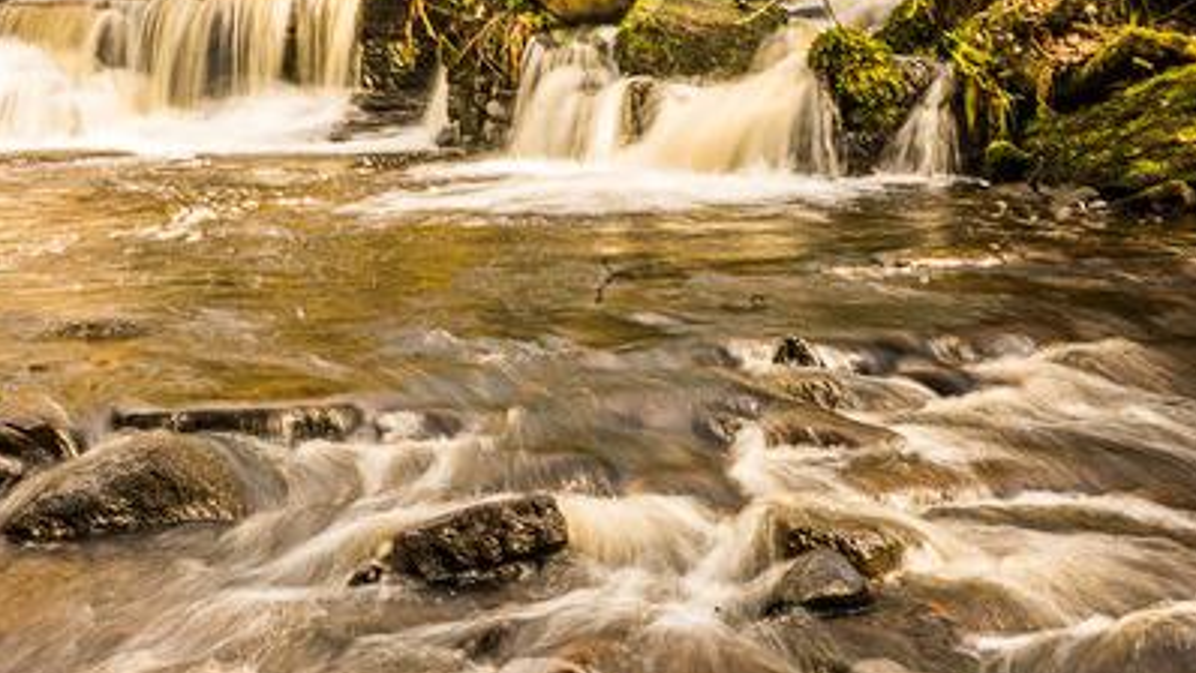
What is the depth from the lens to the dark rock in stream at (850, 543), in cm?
281.8
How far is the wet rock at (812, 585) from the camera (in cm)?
270.9
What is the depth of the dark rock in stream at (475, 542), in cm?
277.9
